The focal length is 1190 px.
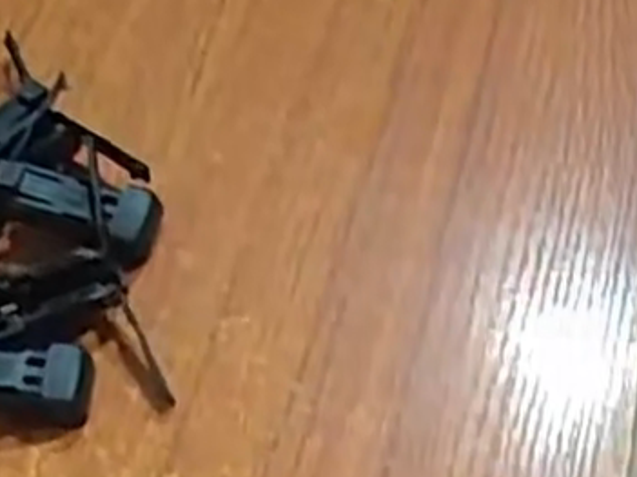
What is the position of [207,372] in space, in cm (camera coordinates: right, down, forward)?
(-3.1, 3.8, 34.2)

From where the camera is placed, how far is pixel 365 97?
0.41 metres

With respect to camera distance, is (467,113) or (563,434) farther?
(467,113)

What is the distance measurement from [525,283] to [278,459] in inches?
3.56

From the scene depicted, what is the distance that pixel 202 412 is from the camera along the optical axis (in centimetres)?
33.5

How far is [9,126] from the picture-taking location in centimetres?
38.2

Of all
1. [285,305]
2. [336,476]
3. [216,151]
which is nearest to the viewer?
[336,476]

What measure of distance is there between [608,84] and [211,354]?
0.16 m

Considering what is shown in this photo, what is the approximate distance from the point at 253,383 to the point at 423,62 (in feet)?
0.46

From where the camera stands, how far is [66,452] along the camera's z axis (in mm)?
331

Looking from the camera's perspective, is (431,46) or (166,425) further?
(431,46)

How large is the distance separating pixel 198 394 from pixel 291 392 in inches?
1.02

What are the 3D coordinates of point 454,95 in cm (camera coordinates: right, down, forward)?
(4.6, -4.9, 40.3)

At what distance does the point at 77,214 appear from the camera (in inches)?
14.29

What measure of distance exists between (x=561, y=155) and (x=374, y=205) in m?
0.07

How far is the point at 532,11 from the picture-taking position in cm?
42.7

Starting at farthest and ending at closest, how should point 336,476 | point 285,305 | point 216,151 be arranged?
point 216,151, point 285,305, point 336,476

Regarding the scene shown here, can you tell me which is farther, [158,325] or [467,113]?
[467,113]

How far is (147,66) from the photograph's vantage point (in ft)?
1.38

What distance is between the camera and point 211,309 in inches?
14.02

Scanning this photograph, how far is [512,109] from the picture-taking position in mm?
398

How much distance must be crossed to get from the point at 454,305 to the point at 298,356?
49 mm

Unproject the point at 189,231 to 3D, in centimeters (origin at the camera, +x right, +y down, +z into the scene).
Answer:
(-4.0, -0.2, 37.3)
